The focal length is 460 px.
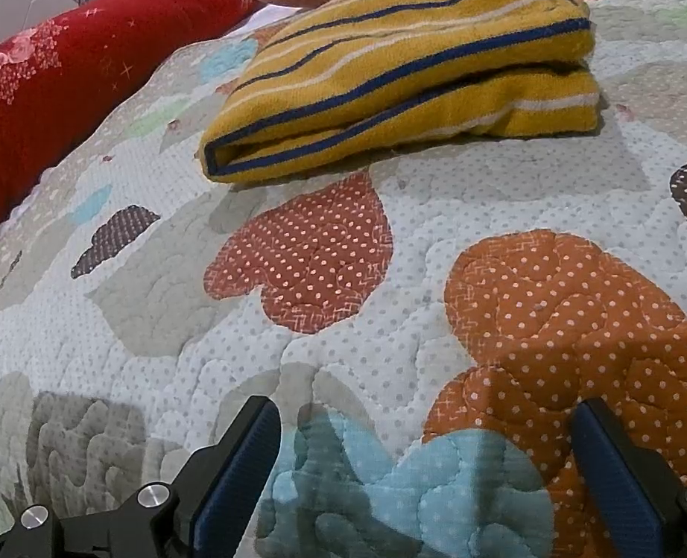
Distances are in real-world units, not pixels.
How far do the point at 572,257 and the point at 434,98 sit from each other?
95mm

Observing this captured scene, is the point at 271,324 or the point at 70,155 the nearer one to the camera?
the point at 271,324

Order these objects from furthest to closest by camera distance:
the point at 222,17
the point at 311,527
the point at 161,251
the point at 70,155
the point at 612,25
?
1. the point at 222,17
2. the point at 70,155
3. the point at 612,25
4. the point at 161,251
5. the point at 311,527

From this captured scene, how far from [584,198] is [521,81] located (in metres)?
0.061

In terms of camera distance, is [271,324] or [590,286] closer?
[590,286]

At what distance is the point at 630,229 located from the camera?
0.134m

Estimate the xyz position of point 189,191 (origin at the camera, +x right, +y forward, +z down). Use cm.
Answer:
(-9.8, 27.5, -5.4)

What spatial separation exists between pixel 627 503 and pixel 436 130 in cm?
16.8

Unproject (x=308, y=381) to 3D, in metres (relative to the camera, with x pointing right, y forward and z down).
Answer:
(-0.011, 0.138, 0.031)

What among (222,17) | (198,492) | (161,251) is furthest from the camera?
(222,17)

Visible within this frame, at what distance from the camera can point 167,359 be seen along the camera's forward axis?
164mm

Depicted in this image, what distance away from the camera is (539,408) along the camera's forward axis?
0.109 metres

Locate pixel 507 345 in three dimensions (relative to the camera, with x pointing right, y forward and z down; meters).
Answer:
(0.046, 0.122, 0.019)

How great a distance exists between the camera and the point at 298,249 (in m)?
0.182

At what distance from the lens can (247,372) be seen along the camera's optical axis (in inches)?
5.81

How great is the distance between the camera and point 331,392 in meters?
0.133

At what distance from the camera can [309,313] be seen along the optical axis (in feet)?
0.512

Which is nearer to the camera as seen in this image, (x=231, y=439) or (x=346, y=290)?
(x=231, y=439)

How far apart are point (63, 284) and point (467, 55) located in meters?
0.257

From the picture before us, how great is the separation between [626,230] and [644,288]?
26 mm

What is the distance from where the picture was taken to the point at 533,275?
13.6 centimetres

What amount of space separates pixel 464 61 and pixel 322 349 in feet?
0.417

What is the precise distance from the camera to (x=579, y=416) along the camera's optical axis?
0.097m
